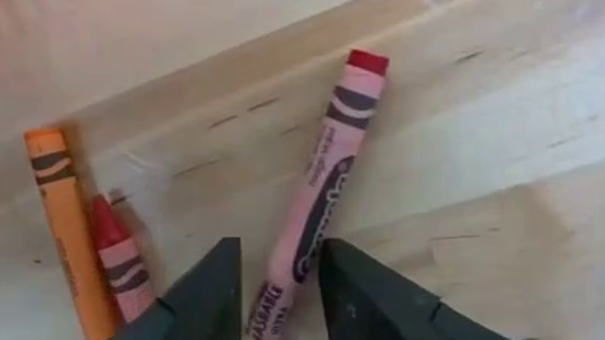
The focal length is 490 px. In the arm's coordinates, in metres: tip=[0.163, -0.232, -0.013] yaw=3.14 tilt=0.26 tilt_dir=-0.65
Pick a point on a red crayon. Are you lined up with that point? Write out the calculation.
Red crayon: at (130, 283)
Spot straight below the gripper: (285, 260)
Error right in the picture ≈ -0.036 m
Error up in the picture ≈ -0.006 m
Picture right, in the arm's axes = (cos(yaw), sin(yaw)) = (cos(3.14), sin(3.14)) = (-1.000, 0.002)
Picture up, in the arm's axes = (-sin(yaw), cos(yaw)) = (-0.002, -1.000)
Move = error right * picture right + error up * picture up = -0.036 * (-1.000, 0.002) + (-0.006) * (-0.002, -1.000) = (0.036, 0.006) m
Target = tip + move = (0.163, -0.232) + (0.036, 0.006) = (0.199, -0.226) m
Distance to move = sqrt(0.036^2 + 0.006^2) = 0.036 m
Lined up (within 0.02 m)? 0.036 >= 0.02, so no
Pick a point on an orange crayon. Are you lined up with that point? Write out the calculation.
Orange crayon: at (52, 163)
Spot straight below the gripper: (285, 260)
Error right in the picture ≈ -0.056 m
Error up in the picture ≈ 0.021 m
Picture right, in the arm's axes = (cos(yaw), sin(yaw)) = (cos(3.14), sin(3.14)) = (-1.000, 0.002)
Picture up, in the arm's axes = (-sin(yaw), cos(yaw)) = (-0.002, -1.000)
Move = error right * picture right + error up * picture up = -0.056 * (-1.000, 0.002) + 0.021 * (-0.002, -1.000) = (0.056, -0.021) m
Target = tip + move = (0.163, -0.232) + (0.056, -0.021) = (0.219, -0.253) m
Distance to move = sqrt(0.056^2 + (-0.021)^2) = 0.060 m
Lined up (within 0.02 m)? 0.060 >= 0.02, so no
